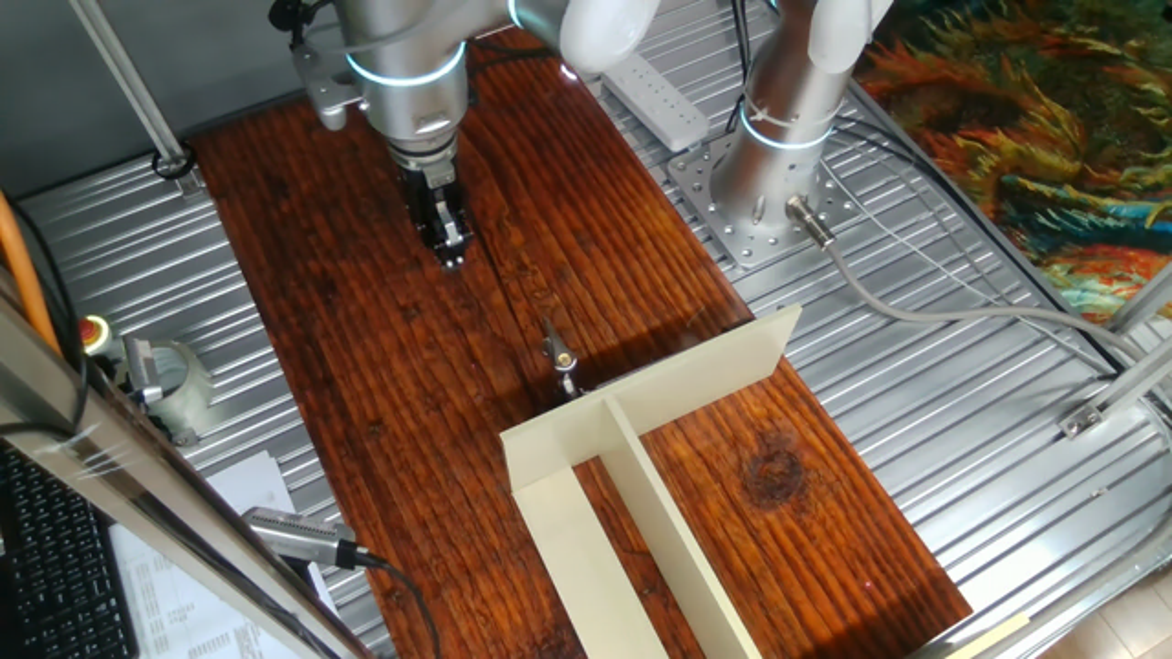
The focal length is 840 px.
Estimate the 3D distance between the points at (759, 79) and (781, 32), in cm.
7.8
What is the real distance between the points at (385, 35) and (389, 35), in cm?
0.3
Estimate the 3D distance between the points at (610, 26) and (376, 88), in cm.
21.3
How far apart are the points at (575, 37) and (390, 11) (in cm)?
14.2
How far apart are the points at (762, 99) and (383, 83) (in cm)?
53.2
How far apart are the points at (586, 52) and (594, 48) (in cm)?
0.6
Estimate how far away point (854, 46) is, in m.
0.98
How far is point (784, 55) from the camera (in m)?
1.00
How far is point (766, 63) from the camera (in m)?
1.03
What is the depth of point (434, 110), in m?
0.75
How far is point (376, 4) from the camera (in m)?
0.64
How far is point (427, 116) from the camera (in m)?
0.75
